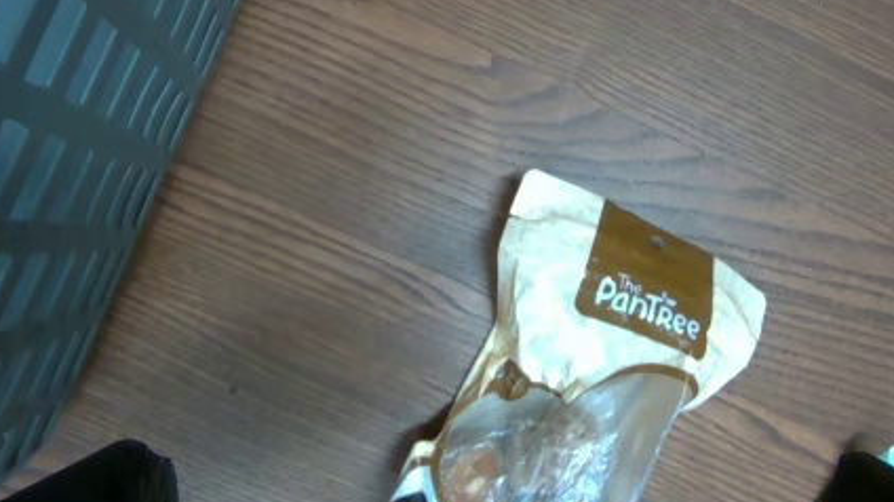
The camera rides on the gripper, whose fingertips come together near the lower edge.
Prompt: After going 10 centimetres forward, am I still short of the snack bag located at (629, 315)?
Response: yes

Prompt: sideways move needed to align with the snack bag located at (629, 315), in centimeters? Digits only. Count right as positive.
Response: 6.6

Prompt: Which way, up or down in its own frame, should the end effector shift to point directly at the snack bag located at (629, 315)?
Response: down

